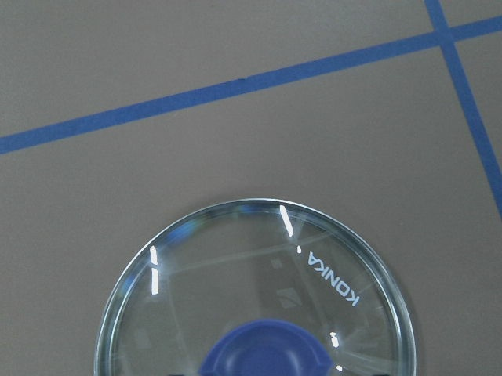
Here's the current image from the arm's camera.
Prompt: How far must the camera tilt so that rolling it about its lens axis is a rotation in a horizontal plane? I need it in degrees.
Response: 7

